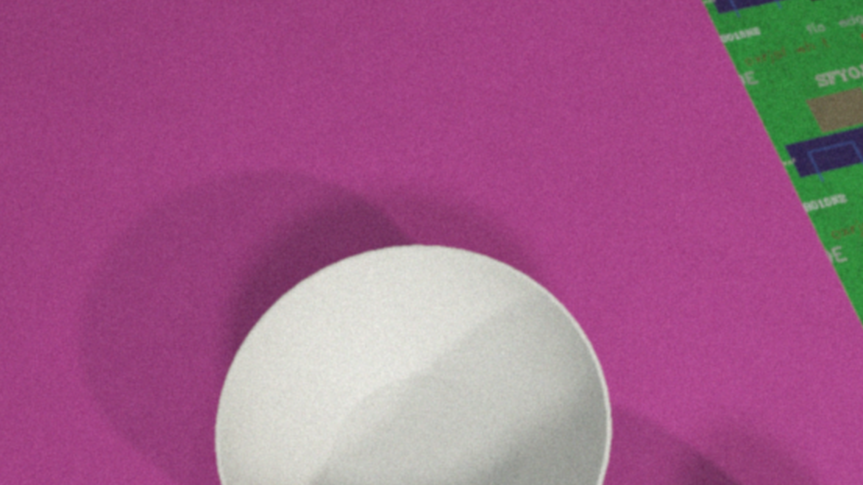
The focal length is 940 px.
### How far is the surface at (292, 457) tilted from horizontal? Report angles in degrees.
49

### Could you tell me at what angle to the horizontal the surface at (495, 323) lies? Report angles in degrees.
60

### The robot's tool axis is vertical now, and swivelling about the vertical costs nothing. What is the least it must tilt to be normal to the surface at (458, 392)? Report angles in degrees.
0

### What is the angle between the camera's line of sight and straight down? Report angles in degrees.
30

